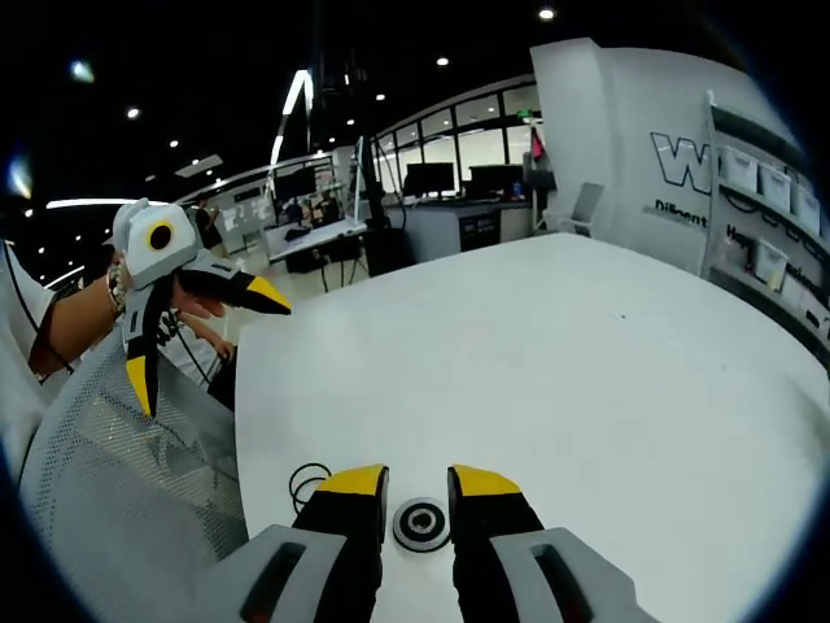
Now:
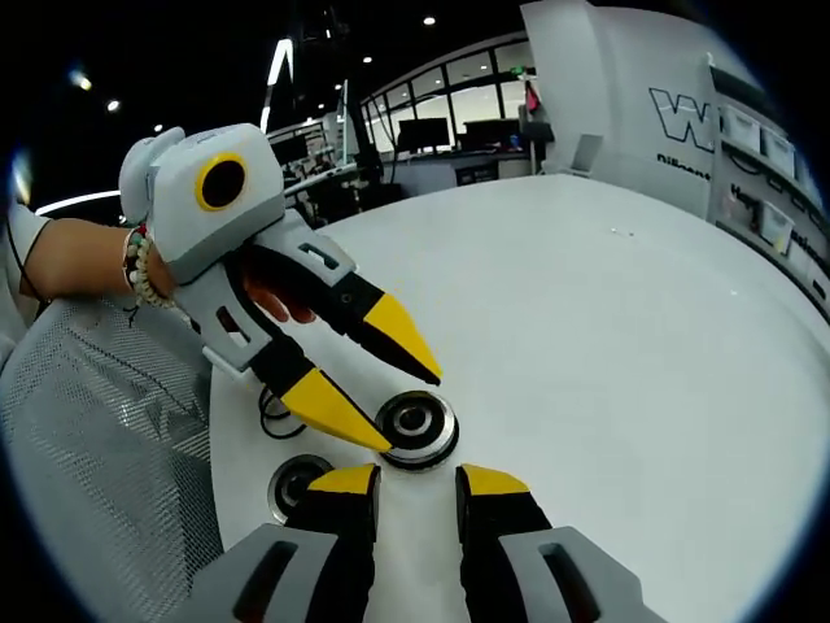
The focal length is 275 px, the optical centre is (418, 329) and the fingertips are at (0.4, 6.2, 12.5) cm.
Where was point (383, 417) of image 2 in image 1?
[400, 516]
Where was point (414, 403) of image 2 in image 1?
[423, 508]
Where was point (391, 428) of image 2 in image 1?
[405, 526]
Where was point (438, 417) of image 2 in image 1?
[440, 520]
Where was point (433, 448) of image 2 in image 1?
[435, 541]
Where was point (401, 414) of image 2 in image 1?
[413, 516]
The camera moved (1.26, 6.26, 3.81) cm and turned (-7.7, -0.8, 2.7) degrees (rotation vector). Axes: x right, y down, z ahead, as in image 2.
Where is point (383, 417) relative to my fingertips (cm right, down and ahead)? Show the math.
Same point in image 1: (400, 516)
Lens distortion: too large to triangulate
Depth by eye: about 13.7 cm
Right of the camera = (x - centre x) * depth / focal length = (383 - 418) * 13.7 / 275 = -1.7 cm
Down from the camera = (y - centre y) * depth / focal length = (417 - 329) * 13.7 / 275 = 4.4 cm
From the fingertips = (right, down, depth) - fingertips = (-1.7, 4.4, 13.7) - (0.4, 6.2, 12.5) = (-2.1, -1.8, 1.2) cm
Between the fingers? maybe
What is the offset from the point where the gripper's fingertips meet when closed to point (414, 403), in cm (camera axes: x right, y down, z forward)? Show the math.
Same point in image 1: (423, 508)
Lens distortion: too large to triangulate
Depth by eye: about 14.1 cm
Right of the camera = (x - centre x) * depth / focal length = (414 - 418) * 14.1 / 275 = -0.2 cm
Down from the camera = (y - centre y) * depth / focal length = (403 - 329) * 14.1 / 275 = 3.8 cm
From the fingertips = (right, down, depth) - fingertips = (-0.2, 3.8, 14.1) - (0.4, 6.2, 12.5) = (-0.6, -2.4, 1.6) cm
Between the fingers? no
